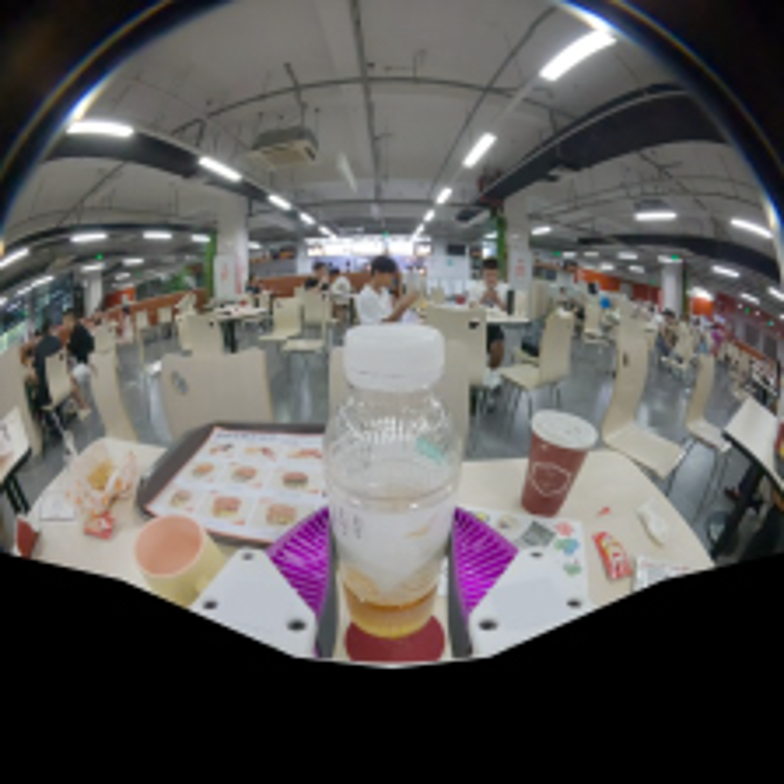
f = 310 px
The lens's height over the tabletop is 11 inches.
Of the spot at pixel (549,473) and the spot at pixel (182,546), the spot at pixel (182,546) is lower.
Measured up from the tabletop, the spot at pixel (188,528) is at 3 inches.
